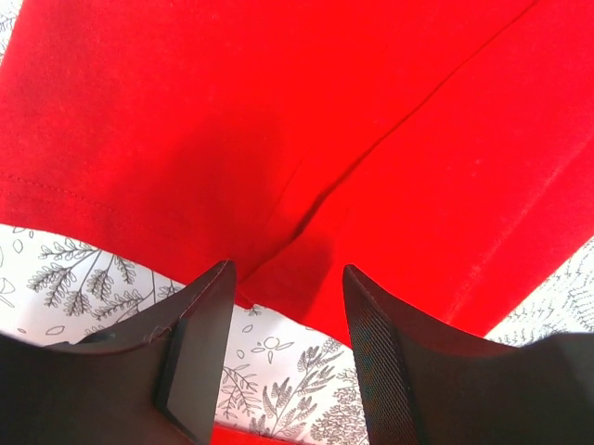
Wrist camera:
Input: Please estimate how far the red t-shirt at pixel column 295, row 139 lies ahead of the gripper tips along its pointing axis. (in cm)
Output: 3.2 cm
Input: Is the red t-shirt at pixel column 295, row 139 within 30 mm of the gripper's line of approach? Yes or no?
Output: No
